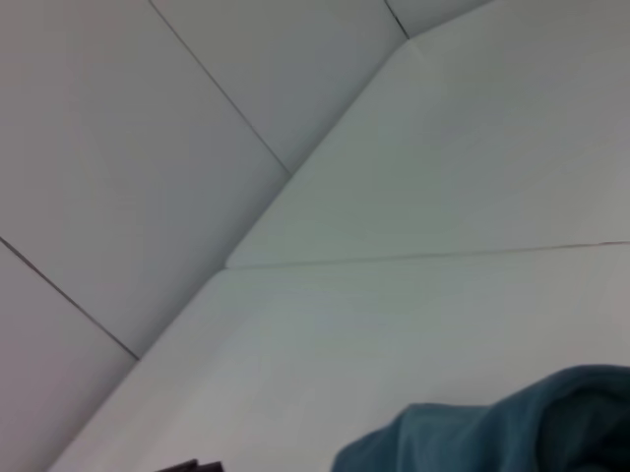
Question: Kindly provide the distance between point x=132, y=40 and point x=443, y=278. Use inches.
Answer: 23.9 in

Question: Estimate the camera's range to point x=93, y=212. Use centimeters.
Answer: 83.6 cm

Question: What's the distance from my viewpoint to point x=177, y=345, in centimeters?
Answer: 78.7 cm

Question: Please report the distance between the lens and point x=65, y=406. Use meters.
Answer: 0.811 m

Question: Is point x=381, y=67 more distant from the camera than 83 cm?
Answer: yes

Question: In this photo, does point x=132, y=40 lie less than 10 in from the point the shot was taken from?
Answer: no

